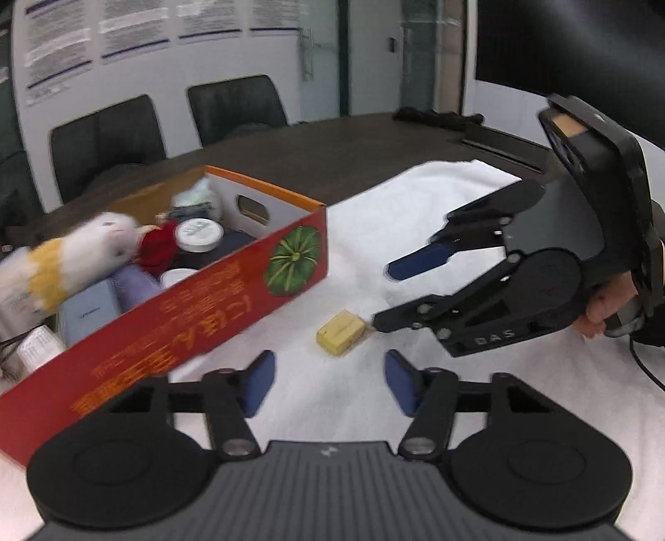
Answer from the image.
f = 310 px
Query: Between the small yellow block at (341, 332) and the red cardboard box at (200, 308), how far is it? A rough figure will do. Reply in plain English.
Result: The small yellow block at (341, 332) lies at a distance from the red cardboard box at (200, 308) of about 97 mm.
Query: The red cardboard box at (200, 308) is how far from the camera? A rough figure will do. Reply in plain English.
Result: The camera is separated from the red cardboard box at (200, 308) by 185 mm.
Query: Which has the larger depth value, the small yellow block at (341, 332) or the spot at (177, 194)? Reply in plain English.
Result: Of the small yellow block at (341, 332) and the spot at (177, 194), the one farther from the camera is the spot at (177, 194).
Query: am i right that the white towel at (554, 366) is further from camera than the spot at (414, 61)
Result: no
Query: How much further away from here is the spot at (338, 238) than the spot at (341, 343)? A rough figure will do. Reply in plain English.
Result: The camera's distance to the spot at (338, 238) is greater than its distance to the spot at (341, 343) by 115 mm.
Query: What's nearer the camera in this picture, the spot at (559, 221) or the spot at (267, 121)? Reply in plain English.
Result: From the camera's viewpoint, the closer of the spot at (559, 221) and the spot at (267, 121) is the spot at (559, 221).
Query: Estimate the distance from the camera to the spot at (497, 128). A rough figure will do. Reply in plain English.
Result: The spot at (497, 128) has a depth from the camera of 1952 mm.
